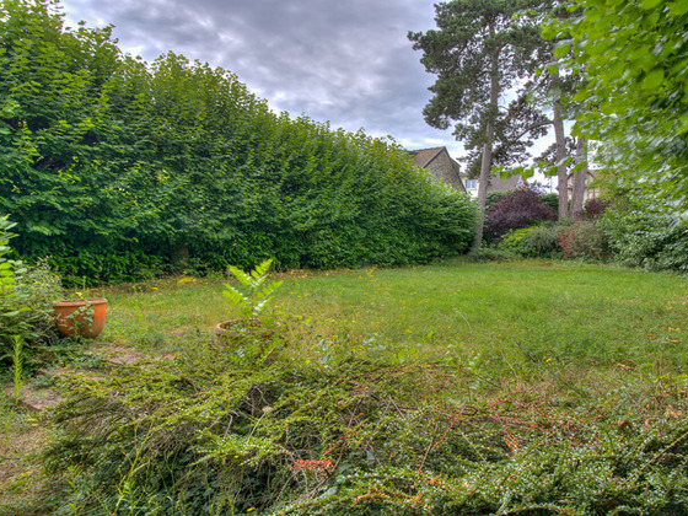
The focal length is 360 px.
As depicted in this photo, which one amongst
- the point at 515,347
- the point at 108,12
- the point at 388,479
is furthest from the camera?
the point at 108,12

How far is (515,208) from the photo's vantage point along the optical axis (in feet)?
51.3

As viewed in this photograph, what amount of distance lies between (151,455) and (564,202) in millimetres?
17842

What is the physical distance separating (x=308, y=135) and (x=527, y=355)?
7.51m

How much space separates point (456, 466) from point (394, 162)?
35.2 feet

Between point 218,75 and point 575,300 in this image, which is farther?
point 218,75

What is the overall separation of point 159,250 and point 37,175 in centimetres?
206

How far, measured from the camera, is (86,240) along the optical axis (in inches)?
240

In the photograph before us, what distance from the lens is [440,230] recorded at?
12758mm

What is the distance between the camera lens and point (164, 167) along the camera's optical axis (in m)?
6.75

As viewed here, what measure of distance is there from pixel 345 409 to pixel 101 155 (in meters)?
6.41

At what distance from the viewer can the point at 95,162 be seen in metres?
5.83

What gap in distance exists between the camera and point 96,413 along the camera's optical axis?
4.95 ft

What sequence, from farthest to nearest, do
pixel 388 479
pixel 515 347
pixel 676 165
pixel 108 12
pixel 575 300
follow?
pixel 108 12 → pixel 575 300 → pixel 515 347 → pixel 676 165 → pixel 388 479

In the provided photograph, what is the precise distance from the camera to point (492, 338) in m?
3.46

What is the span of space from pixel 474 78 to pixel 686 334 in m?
12.6

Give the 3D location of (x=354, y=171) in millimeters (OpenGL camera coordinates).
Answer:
(353, 2310, -9724)

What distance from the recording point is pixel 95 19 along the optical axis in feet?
19.8

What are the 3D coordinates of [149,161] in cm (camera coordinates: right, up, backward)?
(-326, 165, -669)

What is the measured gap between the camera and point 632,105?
1.67m

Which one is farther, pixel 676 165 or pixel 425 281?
pixel 425 281

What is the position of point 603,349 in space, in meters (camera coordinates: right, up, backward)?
(2.36, -0.83, -3.00)

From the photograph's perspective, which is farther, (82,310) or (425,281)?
(425,281)
